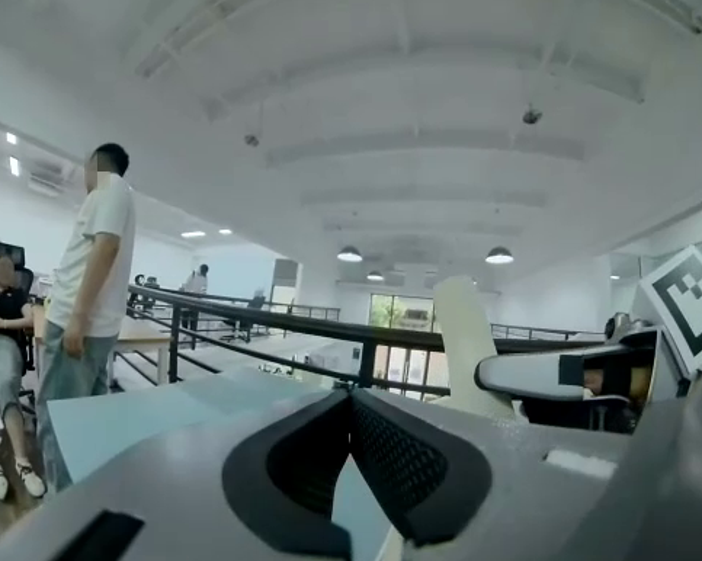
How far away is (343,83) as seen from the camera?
2.093m

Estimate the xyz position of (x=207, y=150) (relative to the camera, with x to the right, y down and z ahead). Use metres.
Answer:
(-2.186, -1.972, 2.682)

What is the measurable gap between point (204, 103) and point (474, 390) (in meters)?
3.912

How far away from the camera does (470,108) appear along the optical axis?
7.067ft

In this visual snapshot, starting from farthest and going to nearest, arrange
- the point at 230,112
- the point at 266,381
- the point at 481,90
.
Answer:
the point at 230,112 → the point at 481,90 → the point at 266,381

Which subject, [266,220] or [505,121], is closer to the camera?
[505,121]

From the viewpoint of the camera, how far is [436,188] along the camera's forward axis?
384.2cm

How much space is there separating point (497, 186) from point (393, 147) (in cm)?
210.6

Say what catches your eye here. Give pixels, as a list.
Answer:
- railing (249, 324)

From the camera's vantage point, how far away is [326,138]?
308.1cm

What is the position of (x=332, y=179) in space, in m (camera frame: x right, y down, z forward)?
(-0.372, -1.990, 4.065)

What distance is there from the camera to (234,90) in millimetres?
2107

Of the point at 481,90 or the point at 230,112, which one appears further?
the point at 230,112

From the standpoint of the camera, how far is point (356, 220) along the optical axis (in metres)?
5.202

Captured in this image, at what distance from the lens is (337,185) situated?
13.931 ft

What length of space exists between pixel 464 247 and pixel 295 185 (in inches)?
167.64

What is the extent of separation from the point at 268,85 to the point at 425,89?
1.924 m

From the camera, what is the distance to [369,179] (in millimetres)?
3938
